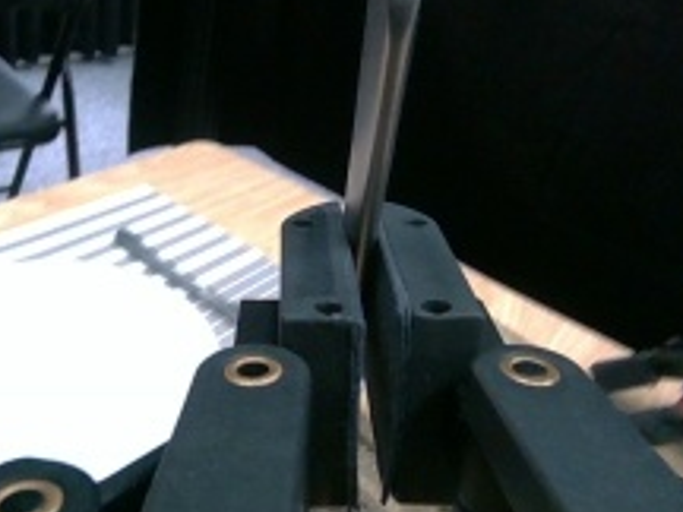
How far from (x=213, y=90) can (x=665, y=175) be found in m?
0.982

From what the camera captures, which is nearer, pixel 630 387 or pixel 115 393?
pixel 115 393

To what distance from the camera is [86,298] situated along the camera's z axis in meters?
0.479

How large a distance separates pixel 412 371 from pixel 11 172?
74.28 inches

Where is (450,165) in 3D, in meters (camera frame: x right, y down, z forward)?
(0.228, -0.193, 1.480)

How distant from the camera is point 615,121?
4.187ft

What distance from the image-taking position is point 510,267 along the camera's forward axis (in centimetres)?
146.6

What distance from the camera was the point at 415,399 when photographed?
0.083 metres

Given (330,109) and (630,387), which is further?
(330,109)

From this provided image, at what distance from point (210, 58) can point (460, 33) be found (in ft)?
1.858

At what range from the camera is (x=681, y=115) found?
1216 mm

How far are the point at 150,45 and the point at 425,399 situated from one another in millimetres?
1592

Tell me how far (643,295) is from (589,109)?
14.30 inches

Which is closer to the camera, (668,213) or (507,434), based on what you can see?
(507,434)

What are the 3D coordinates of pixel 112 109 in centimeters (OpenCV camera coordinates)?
(-76.9, -49.2, 223.1)

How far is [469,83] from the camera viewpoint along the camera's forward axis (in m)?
1.405

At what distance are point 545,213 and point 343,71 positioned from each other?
0.543 metres

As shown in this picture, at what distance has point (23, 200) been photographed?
58.1cm

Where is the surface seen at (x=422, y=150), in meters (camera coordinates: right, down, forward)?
(0.171, -0.232, 1.510)

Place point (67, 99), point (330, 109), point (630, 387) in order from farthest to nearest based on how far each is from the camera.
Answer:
point (330, 109) → point (67, 99) → point (630, 387)

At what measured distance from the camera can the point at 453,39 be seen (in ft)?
4.588

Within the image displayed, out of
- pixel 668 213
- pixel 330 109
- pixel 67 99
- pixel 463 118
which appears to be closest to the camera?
pixel 67 99

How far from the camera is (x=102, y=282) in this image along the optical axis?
0.491m
